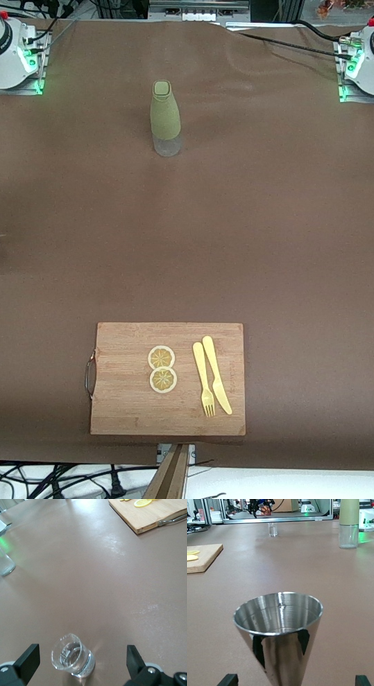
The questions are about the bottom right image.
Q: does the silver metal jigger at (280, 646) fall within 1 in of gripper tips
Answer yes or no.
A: No
